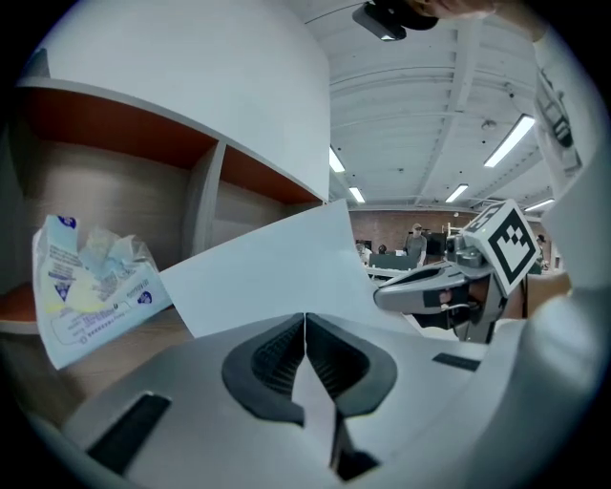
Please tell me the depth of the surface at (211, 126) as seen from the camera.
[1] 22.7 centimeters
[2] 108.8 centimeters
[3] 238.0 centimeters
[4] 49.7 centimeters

1

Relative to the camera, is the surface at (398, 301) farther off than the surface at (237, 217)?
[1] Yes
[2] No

2

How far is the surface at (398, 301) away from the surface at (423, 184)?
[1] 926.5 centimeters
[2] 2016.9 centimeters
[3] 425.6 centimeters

3

